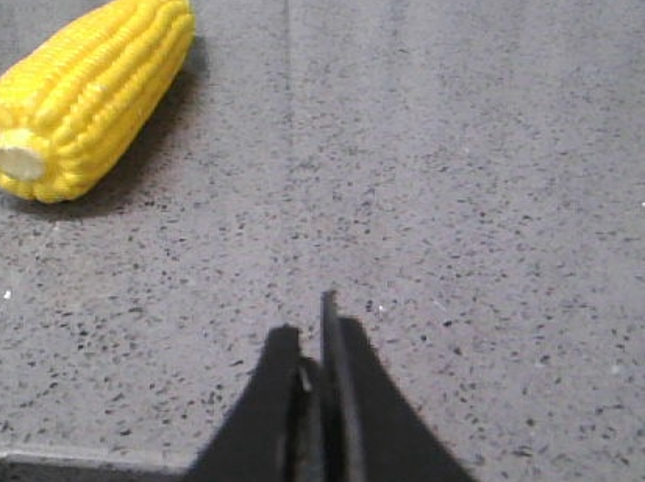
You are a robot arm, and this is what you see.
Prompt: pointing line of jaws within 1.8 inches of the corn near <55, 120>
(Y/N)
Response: N

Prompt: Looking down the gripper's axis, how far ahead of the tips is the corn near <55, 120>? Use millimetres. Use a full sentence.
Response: Depth-wise, along the approach, the corn near <55, 120> lies in front of the fingers by 150 millimetres.

